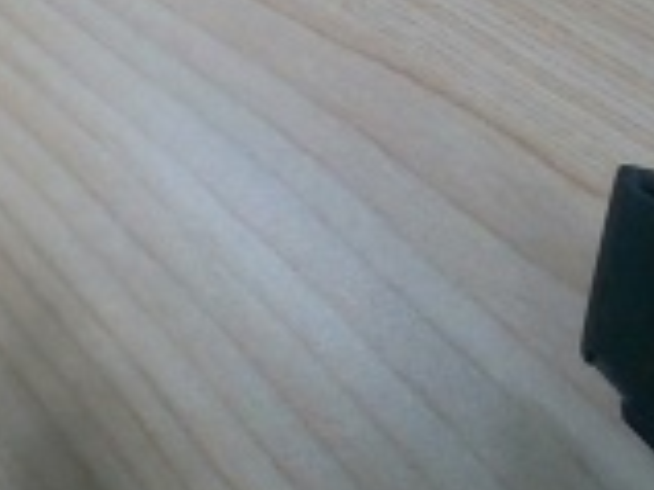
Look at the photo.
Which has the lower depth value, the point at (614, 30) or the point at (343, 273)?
The point at (343, 273)
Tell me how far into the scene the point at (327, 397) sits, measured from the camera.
121 millimeters
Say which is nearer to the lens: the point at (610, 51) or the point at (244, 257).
The point at (244, 257)
